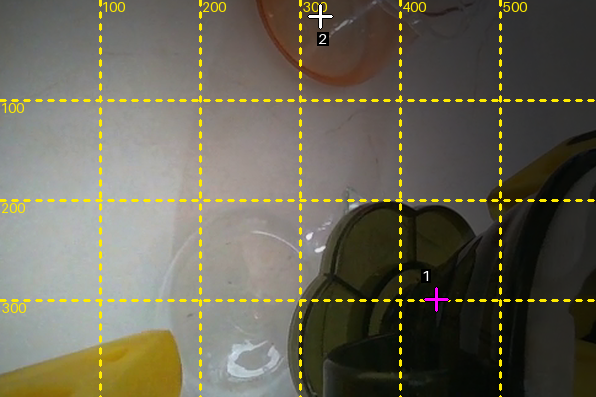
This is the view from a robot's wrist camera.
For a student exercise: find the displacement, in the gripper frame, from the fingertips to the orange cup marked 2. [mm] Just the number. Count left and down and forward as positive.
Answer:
+15, -32, +238
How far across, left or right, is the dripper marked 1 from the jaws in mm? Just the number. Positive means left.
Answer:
-23
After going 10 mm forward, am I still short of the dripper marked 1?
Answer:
Yes
